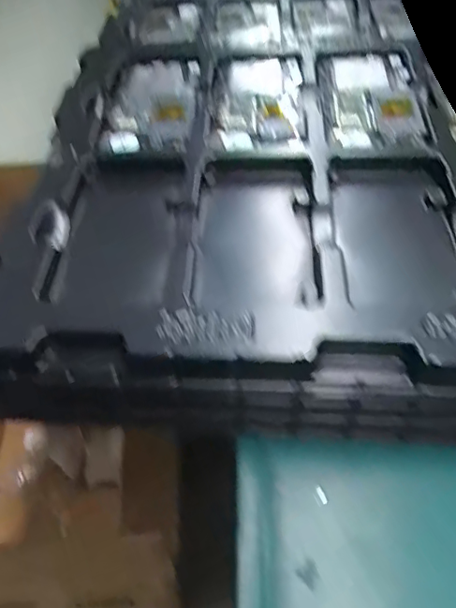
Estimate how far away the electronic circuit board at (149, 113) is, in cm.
40.1
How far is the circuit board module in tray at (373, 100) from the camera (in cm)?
38.7
